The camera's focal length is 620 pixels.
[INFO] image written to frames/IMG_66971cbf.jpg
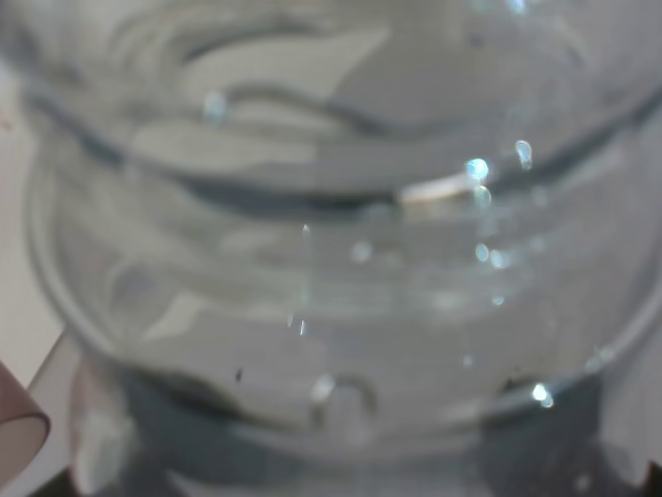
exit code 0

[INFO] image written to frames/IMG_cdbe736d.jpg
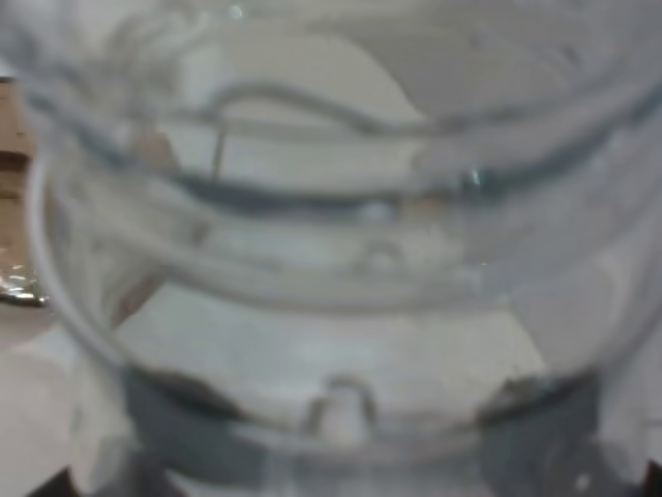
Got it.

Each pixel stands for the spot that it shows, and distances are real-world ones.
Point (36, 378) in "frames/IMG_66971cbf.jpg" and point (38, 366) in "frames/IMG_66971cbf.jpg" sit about 0.4 in from each other.
